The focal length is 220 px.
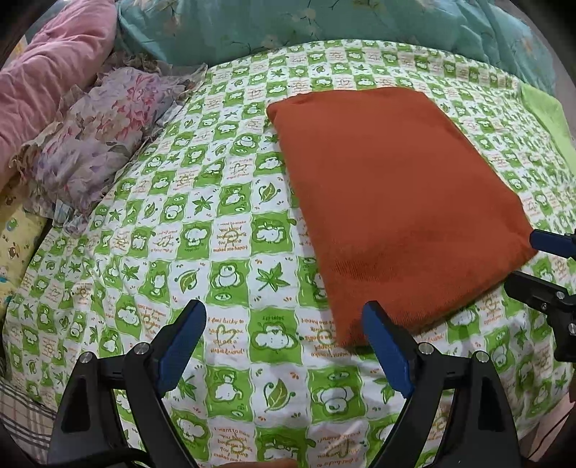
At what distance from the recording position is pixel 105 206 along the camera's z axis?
26.8cm

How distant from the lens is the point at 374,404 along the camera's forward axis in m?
0.117

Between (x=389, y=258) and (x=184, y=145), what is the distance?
1.071 ft

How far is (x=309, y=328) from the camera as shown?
155mm

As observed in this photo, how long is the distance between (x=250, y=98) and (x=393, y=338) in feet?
1.305

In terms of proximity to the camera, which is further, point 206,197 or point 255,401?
point 206,197

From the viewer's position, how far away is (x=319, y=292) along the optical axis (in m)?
0.170

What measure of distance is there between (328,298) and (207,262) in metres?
0.116

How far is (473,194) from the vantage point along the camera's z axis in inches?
5.96

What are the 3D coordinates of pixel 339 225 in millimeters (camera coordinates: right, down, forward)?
(41, -13, 161)

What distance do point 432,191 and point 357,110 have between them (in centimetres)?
14.2

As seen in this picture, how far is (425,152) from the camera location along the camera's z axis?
181 mm

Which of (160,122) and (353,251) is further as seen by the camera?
(160,122)

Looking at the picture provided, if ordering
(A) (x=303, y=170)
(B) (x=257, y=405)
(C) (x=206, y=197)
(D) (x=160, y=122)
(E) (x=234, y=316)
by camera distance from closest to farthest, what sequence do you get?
(B) (x=257, y=405) < (E) (x=234, y=316) < (A) (x=303, y=170) < (C) (x=206, y=197) < (D) (x=160, y=122)

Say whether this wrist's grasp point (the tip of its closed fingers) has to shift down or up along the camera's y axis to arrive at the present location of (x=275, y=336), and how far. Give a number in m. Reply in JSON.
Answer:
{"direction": "down", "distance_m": 0.035}

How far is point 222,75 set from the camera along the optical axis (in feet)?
1.186

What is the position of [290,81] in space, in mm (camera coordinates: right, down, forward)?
(11, -284, 319)

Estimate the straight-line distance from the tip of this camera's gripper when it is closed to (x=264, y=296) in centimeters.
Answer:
4.6

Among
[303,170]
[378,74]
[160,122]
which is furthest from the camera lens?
[160,122]

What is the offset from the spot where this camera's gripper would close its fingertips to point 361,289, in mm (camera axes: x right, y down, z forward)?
(51, -4, 7)

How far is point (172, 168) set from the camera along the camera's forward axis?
28.1 centimetres

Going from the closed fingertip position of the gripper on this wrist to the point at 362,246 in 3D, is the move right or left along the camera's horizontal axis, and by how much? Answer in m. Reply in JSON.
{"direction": "right", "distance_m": 0.055}

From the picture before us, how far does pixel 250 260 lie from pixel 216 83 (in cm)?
39.6

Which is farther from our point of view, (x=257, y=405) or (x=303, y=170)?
(x=303, y=170)

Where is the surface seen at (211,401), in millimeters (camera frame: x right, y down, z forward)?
(-56, 123, 134)

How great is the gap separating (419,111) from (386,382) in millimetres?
299

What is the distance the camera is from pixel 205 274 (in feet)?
0.631
